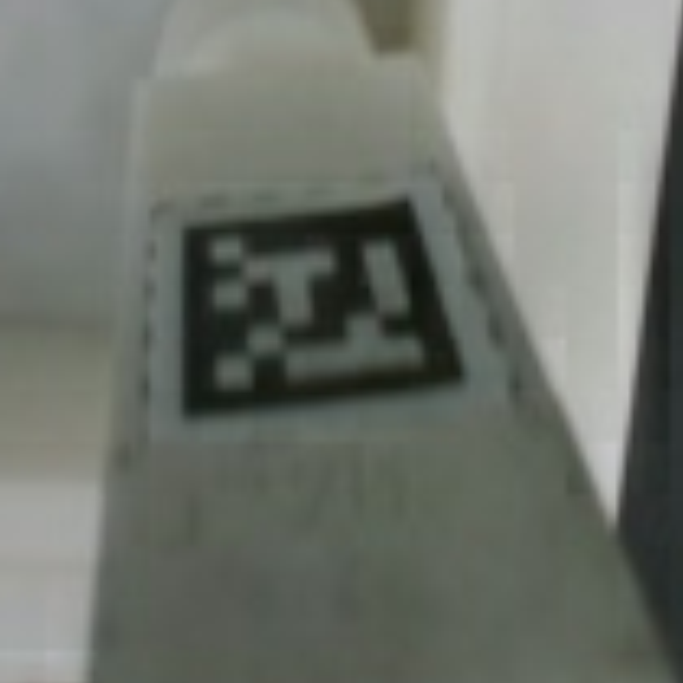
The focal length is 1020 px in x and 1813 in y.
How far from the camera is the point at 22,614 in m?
0.129

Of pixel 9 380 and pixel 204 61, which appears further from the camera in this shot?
pixel 9 380

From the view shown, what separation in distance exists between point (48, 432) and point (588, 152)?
0.071 meters

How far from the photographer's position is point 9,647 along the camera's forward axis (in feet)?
0.426

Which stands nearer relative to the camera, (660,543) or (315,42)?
(315,42)

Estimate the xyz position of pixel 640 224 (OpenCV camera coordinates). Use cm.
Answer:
(3.6, -0.8, 12.6)

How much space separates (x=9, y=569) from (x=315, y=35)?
0.177ft

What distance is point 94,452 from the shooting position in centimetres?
13.1

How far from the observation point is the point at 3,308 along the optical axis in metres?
0.147

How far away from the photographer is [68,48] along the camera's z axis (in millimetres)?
139

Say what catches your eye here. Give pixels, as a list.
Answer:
- held leg (321, 419)

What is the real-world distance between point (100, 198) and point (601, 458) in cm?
7.1

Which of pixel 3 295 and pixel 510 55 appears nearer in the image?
pixel 510 55

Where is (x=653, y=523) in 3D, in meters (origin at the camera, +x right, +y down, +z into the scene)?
(0.050, 0.016, 0.172)

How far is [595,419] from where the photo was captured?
0.434ft

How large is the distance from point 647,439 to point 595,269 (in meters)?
0.046

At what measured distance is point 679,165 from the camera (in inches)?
6.16

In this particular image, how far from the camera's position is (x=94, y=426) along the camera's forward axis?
0.441ft
